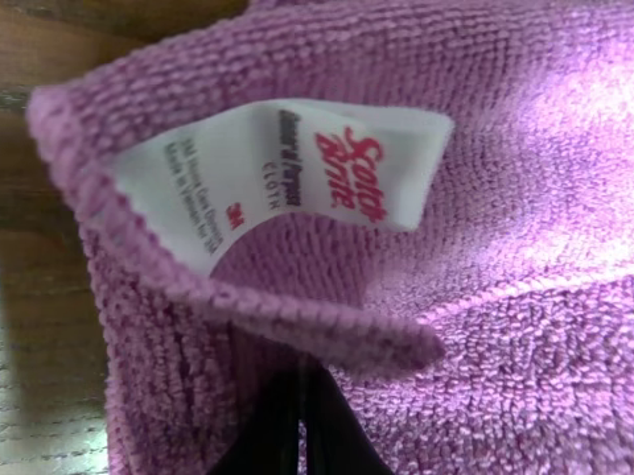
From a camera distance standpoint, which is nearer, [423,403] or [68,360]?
[68,360]

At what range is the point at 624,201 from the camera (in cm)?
12.8

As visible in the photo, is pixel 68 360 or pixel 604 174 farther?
pixel 604 174

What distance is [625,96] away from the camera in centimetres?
11.9

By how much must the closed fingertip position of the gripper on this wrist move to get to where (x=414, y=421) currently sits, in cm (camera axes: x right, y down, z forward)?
(3.1, 1.6, 2.1)

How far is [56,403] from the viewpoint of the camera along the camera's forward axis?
0.261 ft

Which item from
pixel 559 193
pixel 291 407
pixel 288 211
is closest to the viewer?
pixel 291 407

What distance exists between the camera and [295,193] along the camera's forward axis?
9.9 centimetres

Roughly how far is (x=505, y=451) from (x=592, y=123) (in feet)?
0.318

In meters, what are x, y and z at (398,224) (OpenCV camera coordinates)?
(0.020, -0.003, 0.110)

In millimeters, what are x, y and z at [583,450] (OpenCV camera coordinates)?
(87, 70, 143)

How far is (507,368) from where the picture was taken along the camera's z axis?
0.424 feet

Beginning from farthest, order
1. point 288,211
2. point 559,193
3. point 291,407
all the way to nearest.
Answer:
point 559,193, point 288,211, point 291,407

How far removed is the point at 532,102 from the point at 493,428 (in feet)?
0.299

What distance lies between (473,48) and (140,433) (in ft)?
0.371

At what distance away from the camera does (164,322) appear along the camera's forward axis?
8.2cm

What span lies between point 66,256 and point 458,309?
0.099 meters

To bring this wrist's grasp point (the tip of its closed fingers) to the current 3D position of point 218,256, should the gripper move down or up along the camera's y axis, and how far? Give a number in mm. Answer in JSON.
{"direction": "up", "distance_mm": 30}

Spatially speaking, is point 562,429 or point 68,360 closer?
point 68,360

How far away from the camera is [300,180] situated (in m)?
0.098

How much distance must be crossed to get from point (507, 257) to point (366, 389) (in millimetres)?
55

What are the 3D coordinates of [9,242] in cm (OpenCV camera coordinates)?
(-5.2, 0.1, 7.0)

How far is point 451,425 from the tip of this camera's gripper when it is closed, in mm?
53

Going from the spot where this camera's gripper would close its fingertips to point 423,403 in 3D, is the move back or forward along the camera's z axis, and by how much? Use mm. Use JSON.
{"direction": "forward", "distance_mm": 22}

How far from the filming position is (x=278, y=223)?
0.100 meters

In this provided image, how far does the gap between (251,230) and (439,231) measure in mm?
50

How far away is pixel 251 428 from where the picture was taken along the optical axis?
0.066 m
